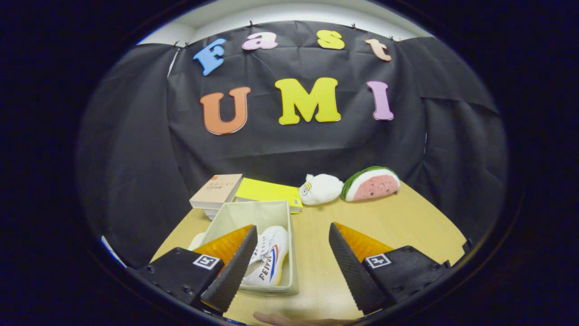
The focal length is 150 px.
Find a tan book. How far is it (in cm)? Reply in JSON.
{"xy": [215, 194], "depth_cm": 47.5}
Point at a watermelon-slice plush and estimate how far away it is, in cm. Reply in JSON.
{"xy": [374, 182], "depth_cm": 54.9}
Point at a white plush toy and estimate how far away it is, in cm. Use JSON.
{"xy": [320, 190], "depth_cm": 56.2}
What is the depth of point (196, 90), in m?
0.585
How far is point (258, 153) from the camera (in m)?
0.763
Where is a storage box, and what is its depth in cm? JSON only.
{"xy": [264, 214], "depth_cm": 39.3}
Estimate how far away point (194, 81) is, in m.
0.557
